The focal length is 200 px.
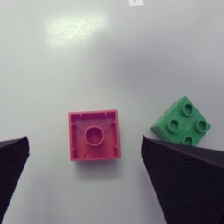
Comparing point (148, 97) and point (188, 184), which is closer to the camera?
point (188, 184)

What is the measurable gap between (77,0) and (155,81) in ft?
0.347

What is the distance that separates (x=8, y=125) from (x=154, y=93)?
0.120 m

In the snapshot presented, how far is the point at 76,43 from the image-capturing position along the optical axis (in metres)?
0.158

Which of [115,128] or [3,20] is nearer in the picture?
[115,128]

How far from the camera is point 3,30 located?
155 millimetres

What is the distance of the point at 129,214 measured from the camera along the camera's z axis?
139 mm

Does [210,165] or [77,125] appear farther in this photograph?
[77,125]

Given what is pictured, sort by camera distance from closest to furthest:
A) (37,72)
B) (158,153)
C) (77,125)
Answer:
(158,153) < (77,125) < (37,72)

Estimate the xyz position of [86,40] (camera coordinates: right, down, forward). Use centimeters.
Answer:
(-2.1, -6.0, 15.9)

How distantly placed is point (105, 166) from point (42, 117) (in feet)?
0.199

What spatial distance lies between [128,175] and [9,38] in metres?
0.156

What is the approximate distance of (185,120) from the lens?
0.444ft

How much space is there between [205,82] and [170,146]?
10.1 centimetres

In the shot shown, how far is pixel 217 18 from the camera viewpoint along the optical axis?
17.6 centimetres

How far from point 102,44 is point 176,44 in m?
0.067

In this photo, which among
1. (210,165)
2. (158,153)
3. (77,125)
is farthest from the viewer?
(77,125)

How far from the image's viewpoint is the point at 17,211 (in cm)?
13.2

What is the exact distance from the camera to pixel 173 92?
0.517 feet

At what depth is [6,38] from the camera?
0.504 feet

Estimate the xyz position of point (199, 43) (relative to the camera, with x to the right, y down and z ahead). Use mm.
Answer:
(86, -62, 168)

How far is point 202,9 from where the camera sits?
0.176 m

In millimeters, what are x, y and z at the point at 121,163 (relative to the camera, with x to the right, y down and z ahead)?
(7, 38, 145)
